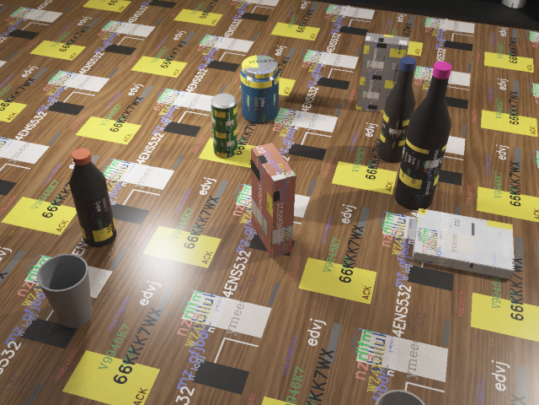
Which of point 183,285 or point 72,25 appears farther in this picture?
point 72,25

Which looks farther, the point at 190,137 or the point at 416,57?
the point at 416,57

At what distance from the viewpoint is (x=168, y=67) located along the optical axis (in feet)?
5.40

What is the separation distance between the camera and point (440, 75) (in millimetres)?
1076

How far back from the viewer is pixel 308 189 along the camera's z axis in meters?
1.30

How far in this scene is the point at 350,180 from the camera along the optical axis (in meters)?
1.32

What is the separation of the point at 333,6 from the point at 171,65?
577 mm

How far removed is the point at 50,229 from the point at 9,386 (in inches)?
13.21

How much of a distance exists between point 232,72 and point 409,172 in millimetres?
627

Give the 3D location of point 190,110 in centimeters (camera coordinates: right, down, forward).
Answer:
(-18.7, -21.8, 150.2)

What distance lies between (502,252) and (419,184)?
0.19 metres

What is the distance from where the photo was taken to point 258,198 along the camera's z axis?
3.710ft

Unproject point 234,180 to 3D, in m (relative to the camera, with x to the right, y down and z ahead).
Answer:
(-0.072, -0.046, 1.315)

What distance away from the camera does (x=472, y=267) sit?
3.701 feet

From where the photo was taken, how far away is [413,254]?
45.02 inches

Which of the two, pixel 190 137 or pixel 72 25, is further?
pixel 72 25

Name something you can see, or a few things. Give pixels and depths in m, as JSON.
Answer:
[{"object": "book", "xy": [464, 243], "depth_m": 1.157}, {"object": "bottle", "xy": [397, 113], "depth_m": 1.279}]

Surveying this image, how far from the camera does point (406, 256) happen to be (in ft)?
3.81
